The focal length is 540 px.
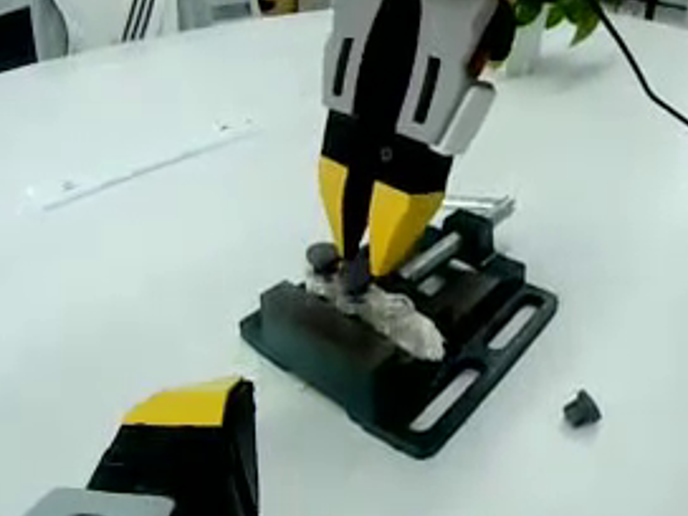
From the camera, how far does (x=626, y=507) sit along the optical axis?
0.200 metres

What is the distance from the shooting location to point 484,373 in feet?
0.905

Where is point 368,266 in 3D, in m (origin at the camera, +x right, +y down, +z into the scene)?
(0.011, 0.004, 0.257)

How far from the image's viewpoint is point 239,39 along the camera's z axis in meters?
0.997

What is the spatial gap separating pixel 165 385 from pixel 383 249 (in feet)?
0.491

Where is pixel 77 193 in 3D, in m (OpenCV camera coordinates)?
(-0.259, -0.046, 0.463)

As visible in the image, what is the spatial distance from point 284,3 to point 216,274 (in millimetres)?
4461

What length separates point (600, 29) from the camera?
1280mm

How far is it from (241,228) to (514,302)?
214 mm

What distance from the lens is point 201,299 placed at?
0.346 meters

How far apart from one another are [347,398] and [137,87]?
650 mm

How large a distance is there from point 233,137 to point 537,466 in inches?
18.07

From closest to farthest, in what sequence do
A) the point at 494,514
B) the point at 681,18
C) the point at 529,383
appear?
the point at 494,514 < the point at 529,383 < the point at 681,18

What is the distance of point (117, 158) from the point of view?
0.527 m

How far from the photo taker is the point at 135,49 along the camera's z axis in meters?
0.955

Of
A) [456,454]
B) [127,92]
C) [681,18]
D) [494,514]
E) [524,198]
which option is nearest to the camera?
[494,514]

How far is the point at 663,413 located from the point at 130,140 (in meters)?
0.565

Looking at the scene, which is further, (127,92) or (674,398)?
(127,92)

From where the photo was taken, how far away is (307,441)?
253 mm

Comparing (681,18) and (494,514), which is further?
(681,18)

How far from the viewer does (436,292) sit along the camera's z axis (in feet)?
0.993

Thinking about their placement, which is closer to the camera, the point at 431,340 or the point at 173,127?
the point at 431,340

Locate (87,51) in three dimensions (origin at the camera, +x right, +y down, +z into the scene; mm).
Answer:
(-555, -369, 952)
